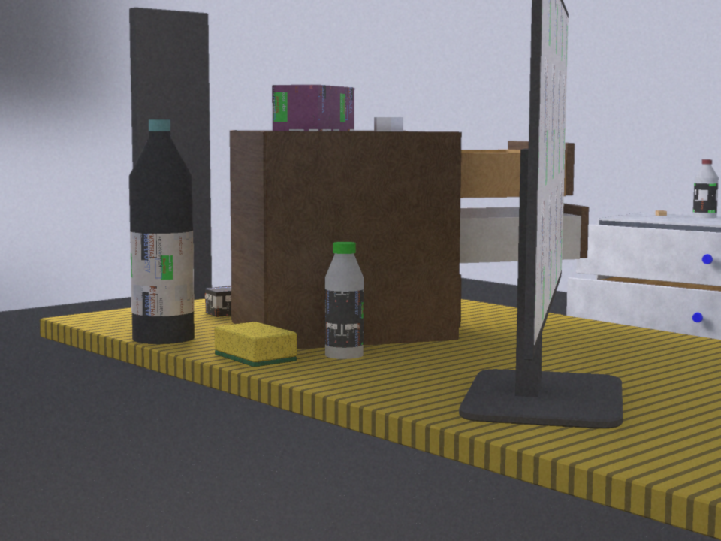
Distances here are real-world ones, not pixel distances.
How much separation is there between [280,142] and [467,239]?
0.314 m

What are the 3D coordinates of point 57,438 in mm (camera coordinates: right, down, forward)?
(-978, 542, 3687)

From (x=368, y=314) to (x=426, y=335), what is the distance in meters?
0.094

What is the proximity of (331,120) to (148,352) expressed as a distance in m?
0.413

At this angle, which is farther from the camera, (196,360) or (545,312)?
(196,360)

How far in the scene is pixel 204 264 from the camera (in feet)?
16.111

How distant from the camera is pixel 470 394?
1.267 m

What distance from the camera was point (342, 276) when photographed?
1490 mm

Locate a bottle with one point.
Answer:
[344, 304]

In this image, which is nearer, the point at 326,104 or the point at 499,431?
the point at 499,431

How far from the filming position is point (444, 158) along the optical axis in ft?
5.233

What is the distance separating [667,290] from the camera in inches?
118.90

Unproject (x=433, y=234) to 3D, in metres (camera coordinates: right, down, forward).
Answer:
(0.103, -0.051, 1.604)

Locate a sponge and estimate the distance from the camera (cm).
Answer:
(255, 344), 144.5 cm

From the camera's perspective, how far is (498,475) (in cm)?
331.8

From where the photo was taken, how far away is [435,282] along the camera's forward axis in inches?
63.55

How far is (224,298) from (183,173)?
0.975 feet

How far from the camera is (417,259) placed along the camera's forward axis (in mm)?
1602

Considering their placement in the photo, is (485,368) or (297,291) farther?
(297,291)
